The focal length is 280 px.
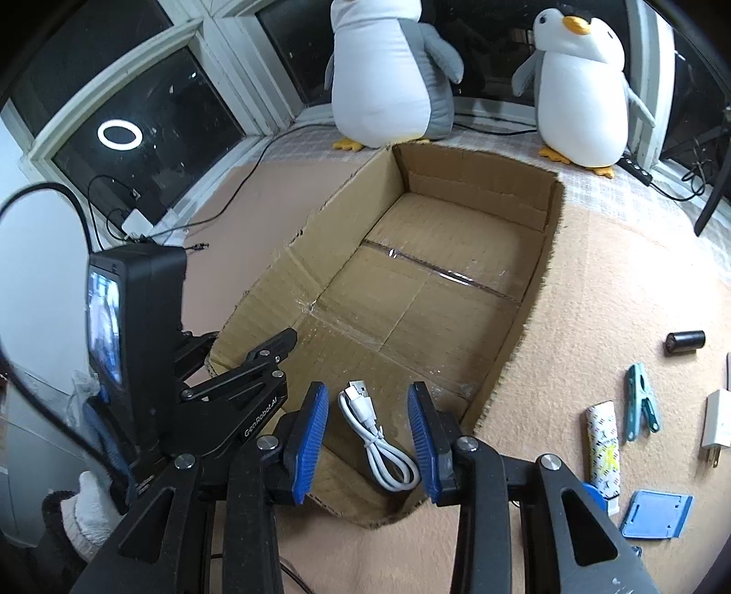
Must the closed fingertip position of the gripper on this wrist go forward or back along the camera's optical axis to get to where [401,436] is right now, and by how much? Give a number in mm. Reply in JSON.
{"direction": "forward", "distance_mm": 42}

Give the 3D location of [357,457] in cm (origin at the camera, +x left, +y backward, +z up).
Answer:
(0.7, -17.3, -9.5)

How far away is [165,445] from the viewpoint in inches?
3.51

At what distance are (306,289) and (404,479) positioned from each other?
0.546ft

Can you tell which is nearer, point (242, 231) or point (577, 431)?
point (577, 431)

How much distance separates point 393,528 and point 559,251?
0.838ft

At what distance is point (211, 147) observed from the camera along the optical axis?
478 millimetres

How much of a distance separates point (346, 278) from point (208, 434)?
0.178 metres

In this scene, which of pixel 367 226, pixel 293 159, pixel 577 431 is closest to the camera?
pixel 577 431

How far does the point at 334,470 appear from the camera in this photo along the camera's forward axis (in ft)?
0.529

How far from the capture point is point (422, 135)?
317 millimetres

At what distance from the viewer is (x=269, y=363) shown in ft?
0.573

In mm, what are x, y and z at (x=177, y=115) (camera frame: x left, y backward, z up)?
(396, -372, 419)

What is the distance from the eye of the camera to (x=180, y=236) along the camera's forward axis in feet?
1.362

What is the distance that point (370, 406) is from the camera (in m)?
0.170

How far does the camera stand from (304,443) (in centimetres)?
7.6

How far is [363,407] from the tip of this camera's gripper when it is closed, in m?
0.041

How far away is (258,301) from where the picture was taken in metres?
0.203

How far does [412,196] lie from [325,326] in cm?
16.3

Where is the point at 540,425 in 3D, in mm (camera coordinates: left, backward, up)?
(-115, -152, -72)

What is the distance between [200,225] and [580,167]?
1.955 ft

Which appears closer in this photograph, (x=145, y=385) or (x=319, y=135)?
(x=145, y=385)

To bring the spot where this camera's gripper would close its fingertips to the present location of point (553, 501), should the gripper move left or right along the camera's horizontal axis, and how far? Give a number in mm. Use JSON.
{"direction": "right", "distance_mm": 46}

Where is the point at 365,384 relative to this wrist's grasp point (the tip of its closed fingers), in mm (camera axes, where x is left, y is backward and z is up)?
(2, -68, -12)

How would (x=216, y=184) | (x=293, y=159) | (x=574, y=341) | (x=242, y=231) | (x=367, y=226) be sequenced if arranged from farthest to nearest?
(x=216, y=184) > (x=293, y=159) > (x=242, y=231) > (x=367, y=226) > (x=574, y=341)

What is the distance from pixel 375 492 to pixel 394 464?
0.075 feet

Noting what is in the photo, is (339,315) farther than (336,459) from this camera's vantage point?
Yes
